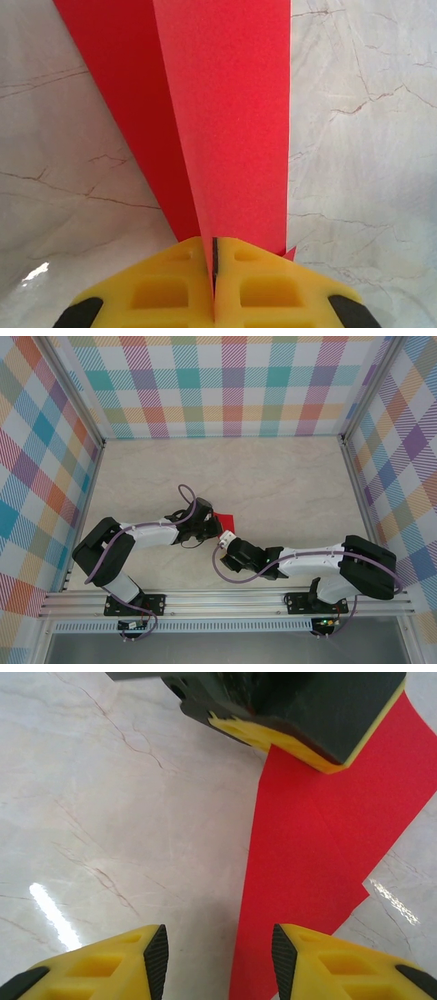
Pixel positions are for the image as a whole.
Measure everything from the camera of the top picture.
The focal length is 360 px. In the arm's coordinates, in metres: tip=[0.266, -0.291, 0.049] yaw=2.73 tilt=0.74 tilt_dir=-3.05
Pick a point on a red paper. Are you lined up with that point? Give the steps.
Red paper: pixel (226, 112)
Spot straight below the gripper: (153, 220)
Offset right in the picture ≈ 0.025 m
Offset up in the picture ≈ 0.035 m
Picture right, in the arm's axes = (cos(yaw), sin(yaw)) = (cos(2.73), sin(2.73)) = (-0.916, 0.400)
Picture up, in the arm's axes = (-sin(yaw), cos(yaw)) = (-0.400, -0.916)
Move = offset right × picture right + offset up × picture up = 0.025 × (-0.916, 0.400) + 0.035 × (-0.400, -0.916) = (-0.037, -0.022) m
New position = tip + move = (0.266, -0.291) + (-0.037, -0.022) = (0.229, -0.313) m
Distance to move = √((-0.037)² + (-0.022)²) = 0.043 m
Lined up (within 0.02 m)? 0.043 ≥ 0.02, so no
